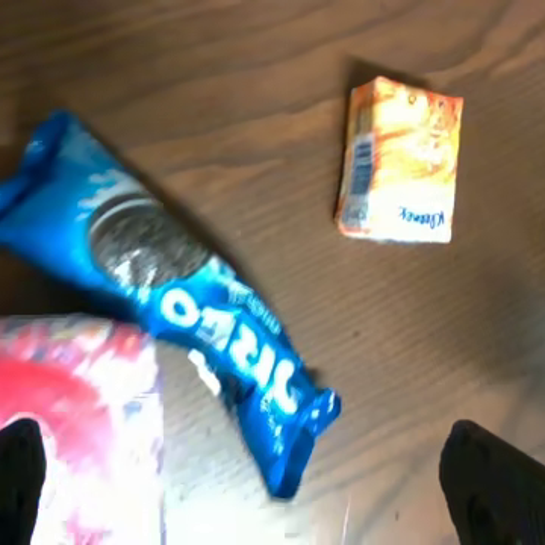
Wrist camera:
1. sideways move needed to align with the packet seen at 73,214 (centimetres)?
left: 6.0
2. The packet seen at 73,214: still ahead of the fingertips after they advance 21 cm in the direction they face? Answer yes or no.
no
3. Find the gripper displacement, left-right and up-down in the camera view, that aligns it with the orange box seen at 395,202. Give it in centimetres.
right: 7.2, up: 0.3
